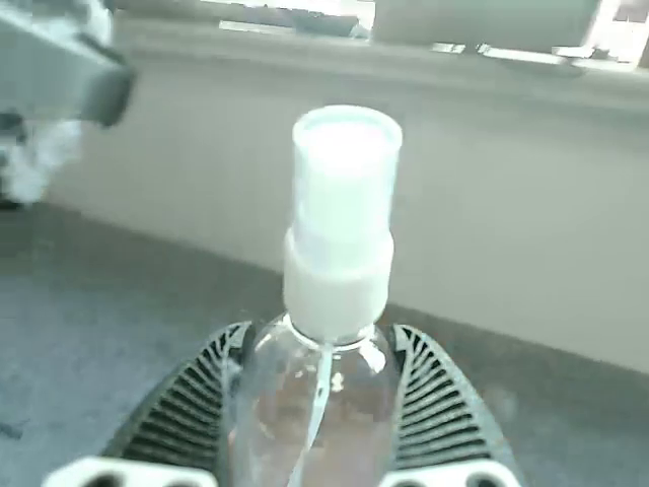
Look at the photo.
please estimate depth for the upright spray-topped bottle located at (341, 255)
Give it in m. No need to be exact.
Approx. 0.08 m
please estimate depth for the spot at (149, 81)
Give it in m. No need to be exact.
Approx. 0.56 m
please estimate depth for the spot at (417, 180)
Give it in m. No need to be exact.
Approx. 0.48 m
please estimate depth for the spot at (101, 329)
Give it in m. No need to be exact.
Approx. 0.44 m
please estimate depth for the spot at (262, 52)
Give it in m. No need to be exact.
Approx. 0.47 m
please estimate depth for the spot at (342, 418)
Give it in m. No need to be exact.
Approx. 0.10 m
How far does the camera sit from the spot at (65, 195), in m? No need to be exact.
Approx. 0.70 m
